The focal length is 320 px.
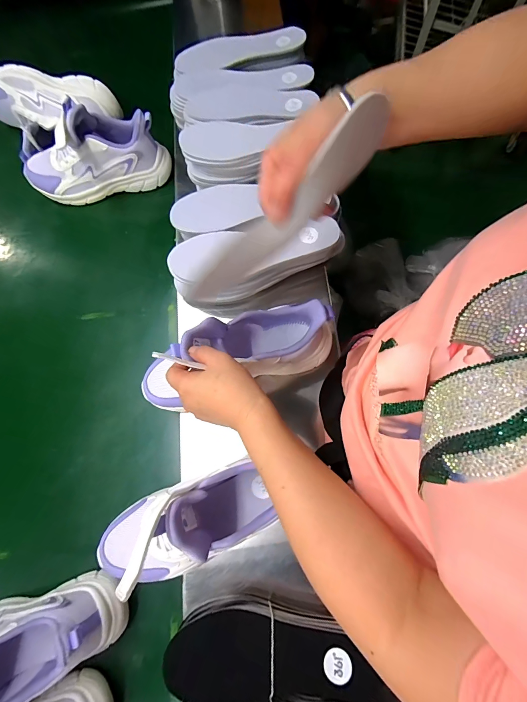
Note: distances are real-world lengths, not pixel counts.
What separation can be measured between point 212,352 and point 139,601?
0.363m

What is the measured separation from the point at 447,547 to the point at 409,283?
4.052 ft

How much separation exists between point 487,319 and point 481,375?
3.1 cm

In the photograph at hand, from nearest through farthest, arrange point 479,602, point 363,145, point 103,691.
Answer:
1. point 479,602
2. point 363,145
3. point 103,691

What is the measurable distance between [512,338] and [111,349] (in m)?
0.517

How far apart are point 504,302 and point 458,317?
0.079ft

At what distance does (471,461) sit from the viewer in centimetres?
15.7

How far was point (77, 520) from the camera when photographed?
1.484ft

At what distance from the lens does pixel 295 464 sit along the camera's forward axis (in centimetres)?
25.7

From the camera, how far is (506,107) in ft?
0.825

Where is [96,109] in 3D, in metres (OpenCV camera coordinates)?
(-0.307, -0.444, 0.589)

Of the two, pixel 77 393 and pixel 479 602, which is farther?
pixel 77 393

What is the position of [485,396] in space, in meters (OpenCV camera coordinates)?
(0.115, 0.024, 0.167)

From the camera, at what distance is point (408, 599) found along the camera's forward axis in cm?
20.1

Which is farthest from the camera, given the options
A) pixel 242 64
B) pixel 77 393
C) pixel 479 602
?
pixel 242 64

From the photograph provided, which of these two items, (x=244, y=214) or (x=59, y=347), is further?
(x=59, y=347)

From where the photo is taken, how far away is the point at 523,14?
9.25 inches

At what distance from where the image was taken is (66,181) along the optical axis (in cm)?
56.8

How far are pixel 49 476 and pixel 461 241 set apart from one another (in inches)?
55.56

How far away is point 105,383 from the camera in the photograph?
0.507 meters

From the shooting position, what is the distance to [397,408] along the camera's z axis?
0.250m

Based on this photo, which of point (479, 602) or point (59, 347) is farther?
point (59, 347)

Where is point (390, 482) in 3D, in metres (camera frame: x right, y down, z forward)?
(0.096, 0.100, 0.243)
